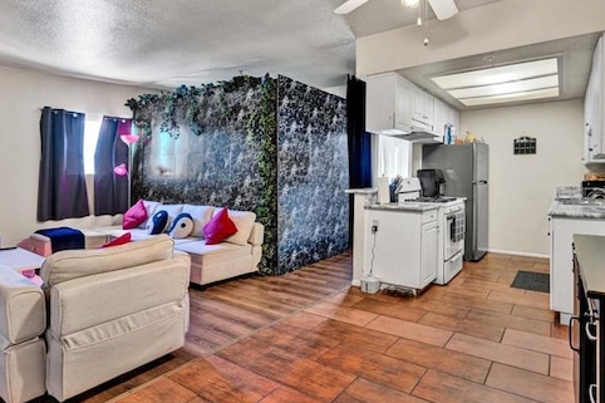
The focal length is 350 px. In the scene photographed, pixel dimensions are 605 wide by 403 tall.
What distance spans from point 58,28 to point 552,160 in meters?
6.34

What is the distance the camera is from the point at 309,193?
484cm

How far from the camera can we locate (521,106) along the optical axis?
491 cm

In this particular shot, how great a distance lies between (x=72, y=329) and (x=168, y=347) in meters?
0.63

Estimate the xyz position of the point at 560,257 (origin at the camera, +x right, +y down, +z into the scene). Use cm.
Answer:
(211, 46, 267)

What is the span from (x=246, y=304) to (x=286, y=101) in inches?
97.1

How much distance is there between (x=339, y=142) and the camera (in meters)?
5.36

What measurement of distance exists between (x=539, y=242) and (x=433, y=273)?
2473mm

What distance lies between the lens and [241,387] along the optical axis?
2.13 m

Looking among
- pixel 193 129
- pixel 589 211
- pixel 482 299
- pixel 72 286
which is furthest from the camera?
pixel 193 129

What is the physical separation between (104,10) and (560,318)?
4853 mm

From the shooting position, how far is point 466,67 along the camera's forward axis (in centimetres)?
321

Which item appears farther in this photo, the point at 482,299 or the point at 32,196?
the point at 32,196

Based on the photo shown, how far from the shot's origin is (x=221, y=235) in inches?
169

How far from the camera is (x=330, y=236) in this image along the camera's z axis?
5.30 metres

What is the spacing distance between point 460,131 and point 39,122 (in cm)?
653

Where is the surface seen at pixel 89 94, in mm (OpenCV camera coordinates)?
(-3473, -1786, 6116)

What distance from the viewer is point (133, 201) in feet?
22.0

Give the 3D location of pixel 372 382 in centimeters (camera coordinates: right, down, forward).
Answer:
(42, 106, 209)

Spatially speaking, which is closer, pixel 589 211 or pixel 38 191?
pixel 589 211

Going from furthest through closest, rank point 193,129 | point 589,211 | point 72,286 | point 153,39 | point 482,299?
1. point 193,129
2. point 153,39
3. point 482,299
4. point 589,211
5. point 72,286

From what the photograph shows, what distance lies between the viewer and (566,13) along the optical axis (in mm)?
2402

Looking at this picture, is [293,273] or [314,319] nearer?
[314,319]
